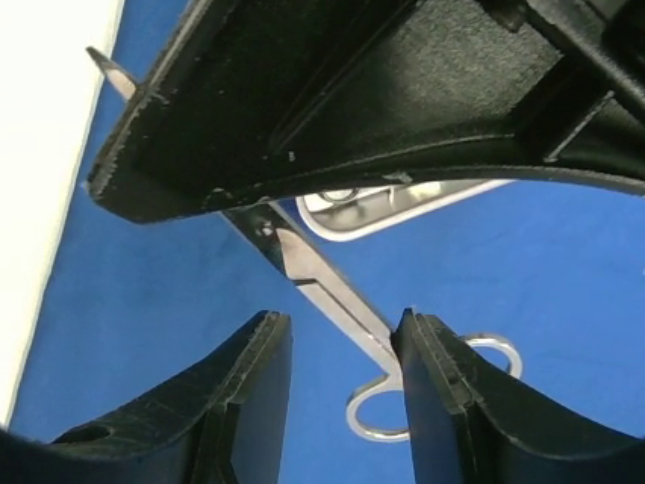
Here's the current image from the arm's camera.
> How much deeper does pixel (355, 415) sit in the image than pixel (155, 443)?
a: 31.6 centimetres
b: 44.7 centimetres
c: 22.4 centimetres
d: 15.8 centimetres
a
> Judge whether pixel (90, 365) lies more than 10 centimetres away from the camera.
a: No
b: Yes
b
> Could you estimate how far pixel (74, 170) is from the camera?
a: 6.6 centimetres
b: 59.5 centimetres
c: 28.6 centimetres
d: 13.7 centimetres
c
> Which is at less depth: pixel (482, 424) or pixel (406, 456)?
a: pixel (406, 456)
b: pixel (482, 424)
b
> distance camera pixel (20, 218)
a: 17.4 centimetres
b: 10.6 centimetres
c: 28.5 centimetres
c
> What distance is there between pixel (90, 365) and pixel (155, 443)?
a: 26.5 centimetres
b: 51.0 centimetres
a
